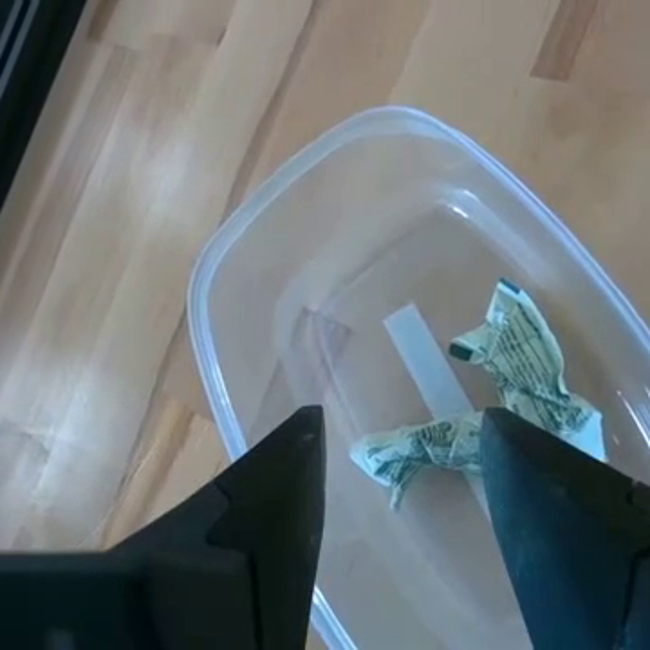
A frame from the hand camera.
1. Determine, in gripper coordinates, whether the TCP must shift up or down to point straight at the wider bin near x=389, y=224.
Up
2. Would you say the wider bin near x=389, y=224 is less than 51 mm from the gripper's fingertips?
No
